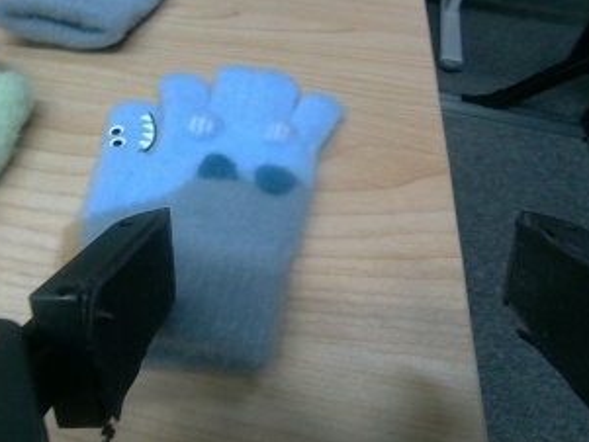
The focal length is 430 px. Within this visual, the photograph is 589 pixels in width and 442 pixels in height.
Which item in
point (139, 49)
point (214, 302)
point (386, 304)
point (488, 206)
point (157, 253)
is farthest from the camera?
point (488, 206)

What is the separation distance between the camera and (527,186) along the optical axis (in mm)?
1041

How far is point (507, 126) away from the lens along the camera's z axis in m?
1.183

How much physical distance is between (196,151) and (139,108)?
0.122 feet

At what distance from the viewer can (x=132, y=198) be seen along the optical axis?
0.133 metres

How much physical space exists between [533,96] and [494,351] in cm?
86.4

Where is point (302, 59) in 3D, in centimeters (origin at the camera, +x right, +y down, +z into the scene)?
(0.4, -8.0, 20.9)

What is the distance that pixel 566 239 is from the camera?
7.7 cm

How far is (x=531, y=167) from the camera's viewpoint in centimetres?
108.8

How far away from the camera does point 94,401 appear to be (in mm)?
66

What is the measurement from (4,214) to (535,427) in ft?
2.701

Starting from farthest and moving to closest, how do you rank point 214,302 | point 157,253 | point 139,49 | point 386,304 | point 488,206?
point 488,206 > point 139,49 > point 386,304 > point 214,302 > point 157,253

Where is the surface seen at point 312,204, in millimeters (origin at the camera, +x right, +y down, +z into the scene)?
(6, -6, 151)

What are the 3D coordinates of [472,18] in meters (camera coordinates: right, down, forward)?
(0.668, -0.761, 1.573)

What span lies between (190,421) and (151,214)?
0.173 ft

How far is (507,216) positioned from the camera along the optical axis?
976 millimetres

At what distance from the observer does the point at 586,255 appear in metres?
0.071

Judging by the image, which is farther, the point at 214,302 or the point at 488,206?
the point at 488,206

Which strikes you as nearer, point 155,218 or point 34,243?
point 155,218

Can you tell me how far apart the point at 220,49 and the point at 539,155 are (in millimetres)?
1140

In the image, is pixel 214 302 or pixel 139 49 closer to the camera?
pixel 214 302

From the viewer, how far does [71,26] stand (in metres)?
0.188

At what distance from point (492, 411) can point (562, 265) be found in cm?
76.3
